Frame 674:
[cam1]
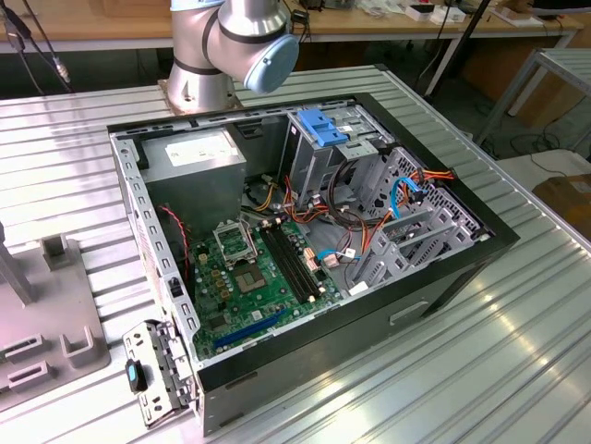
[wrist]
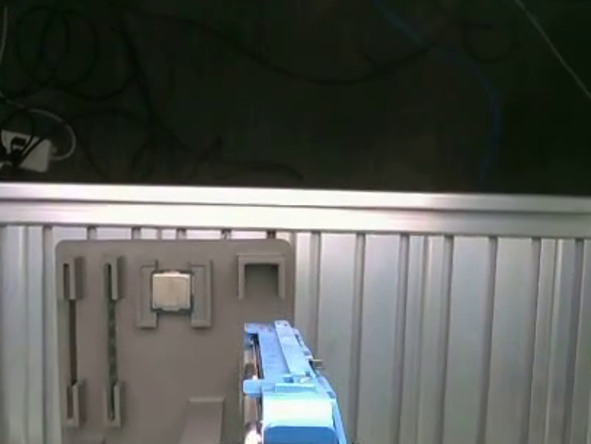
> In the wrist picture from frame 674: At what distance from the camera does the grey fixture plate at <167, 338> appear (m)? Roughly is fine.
0.5 m
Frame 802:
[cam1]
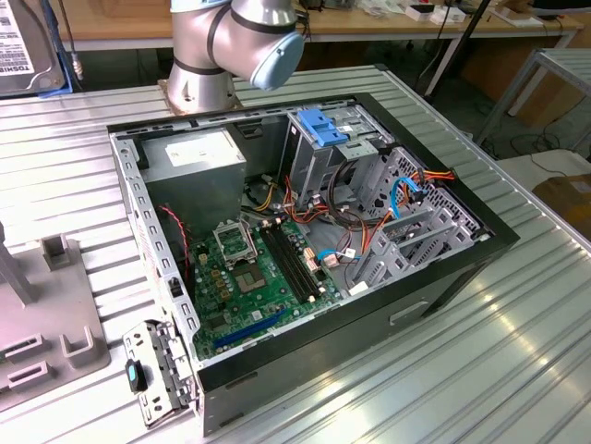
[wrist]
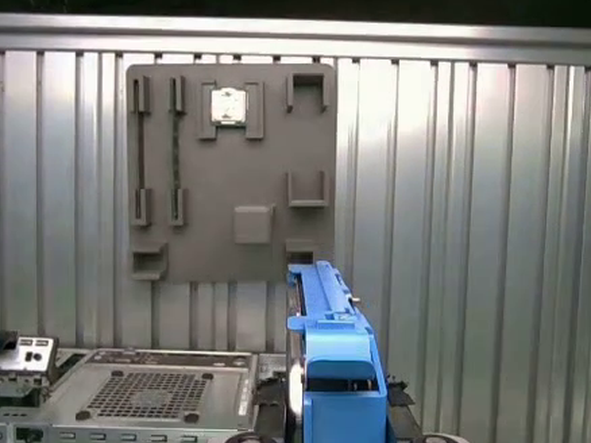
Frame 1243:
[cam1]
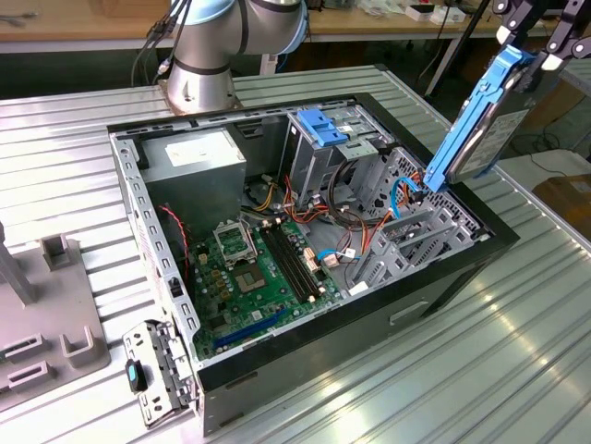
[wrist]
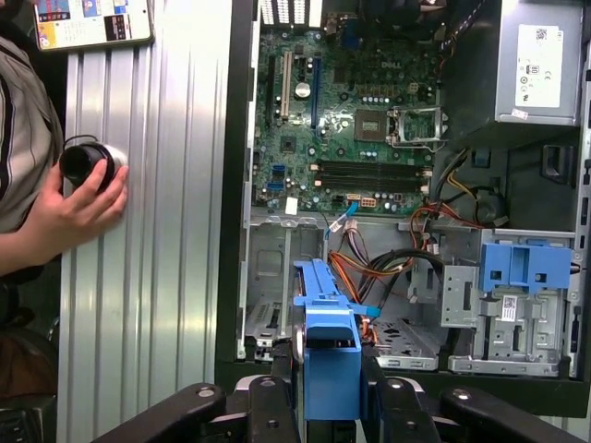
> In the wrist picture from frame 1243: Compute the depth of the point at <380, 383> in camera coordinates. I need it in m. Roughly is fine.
0.1 m
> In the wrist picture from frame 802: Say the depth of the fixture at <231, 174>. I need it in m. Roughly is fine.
0.5 m
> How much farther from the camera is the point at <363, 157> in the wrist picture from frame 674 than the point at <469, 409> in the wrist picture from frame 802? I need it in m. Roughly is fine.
0.8 m
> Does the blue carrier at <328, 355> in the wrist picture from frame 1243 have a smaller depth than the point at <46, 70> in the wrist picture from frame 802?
yes
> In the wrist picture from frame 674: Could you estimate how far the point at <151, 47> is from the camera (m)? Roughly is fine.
1.3 m
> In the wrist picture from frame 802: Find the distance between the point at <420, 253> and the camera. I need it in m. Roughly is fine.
0.5 m
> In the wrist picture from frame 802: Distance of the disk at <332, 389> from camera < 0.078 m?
no
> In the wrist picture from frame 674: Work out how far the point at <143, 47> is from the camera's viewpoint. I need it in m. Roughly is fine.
1.3 m
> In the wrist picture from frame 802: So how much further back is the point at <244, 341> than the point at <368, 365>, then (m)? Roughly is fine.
0.4 m
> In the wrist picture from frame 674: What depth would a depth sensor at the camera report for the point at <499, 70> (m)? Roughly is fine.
1.4 m
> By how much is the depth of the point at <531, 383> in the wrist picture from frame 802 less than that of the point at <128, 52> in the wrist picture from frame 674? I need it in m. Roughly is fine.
0.7 m
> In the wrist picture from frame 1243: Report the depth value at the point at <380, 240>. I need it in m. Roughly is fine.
0.5 m
